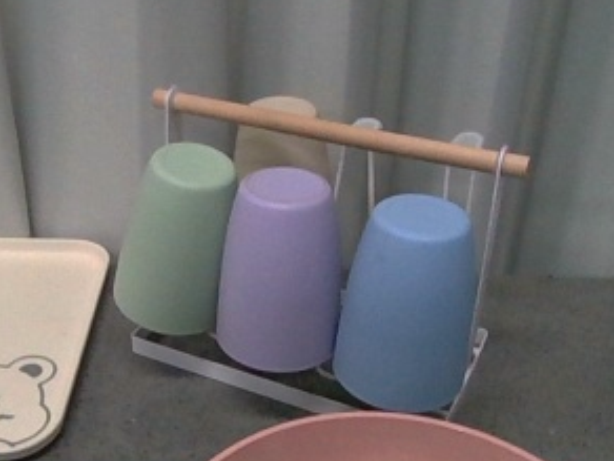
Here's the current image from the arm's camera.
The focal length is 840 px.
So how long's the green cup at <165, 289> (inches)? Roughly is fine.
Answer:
~5 inches.
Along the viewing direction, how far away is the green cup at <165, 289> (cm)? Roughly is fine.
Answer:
~53 centimeters.
